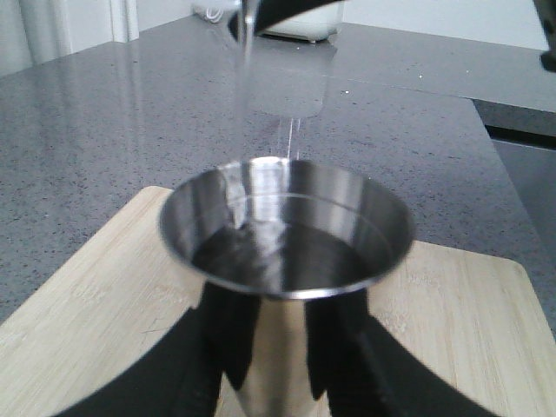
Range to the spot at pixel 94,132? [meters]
Around 0.449 m.
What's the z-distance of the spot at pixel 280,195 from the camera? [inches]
Around 4.1 in.
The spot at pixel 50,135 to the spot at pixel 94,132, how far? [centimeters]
Around 4.0 cm.
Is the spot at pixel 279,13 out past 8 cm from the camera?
Yes.
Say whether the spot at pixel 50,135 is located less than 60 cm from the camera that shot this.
Yes.
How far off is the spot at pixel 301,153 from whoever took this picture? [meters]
Around 0.459 m.
